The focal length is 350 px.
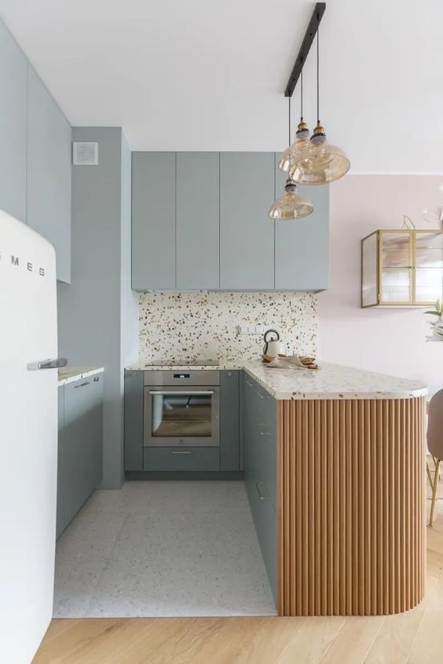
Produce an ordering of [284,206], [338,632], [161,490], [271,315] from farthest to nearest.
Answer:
[271,315] > [161,490] > [284,206] > [338,632]

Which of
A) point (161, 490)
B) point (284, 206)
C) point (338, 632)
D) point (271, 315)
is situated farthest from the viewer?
point (271, 315)

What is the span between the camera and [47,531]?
1.16 metres

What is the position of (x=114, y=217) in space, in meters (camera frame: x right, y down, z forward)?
(-0.78, -0.84, 2.53)

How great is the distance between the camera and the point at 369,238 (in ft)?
10.5

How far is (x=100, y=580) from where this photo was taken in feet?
5.16

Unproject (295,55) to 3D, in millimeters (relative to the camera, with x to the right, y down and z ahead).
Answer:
(397, -1481, 1857)

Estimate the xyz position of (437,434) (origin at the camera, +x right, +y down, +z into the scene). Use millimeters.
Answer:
(1245, 592, 2006)

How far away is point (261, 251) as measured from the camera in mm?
2873

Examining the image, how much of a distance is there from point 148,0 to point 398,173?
2727 millimetres

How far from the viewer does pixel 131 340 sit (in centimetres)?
290

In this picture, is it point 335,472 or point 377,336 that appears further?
point 377,336

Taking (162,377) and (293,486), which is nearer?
(293,486)

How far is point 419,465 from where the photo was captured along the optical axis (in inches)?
53.6

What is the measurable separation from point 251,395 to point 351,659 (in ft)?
4.02

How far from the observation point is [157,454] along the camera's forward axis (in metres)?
2.63

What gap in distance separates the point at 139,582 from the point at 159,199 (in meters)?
2.55

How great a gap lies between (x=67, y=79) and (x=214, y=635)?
9.36 feet

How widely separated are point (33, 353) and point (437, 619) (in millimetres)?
1767

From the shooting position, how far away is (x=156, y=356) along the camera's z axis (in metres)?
3.22

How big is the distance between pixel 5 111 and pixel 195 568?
2358mm

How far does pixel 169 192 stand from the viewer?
9.29 ft
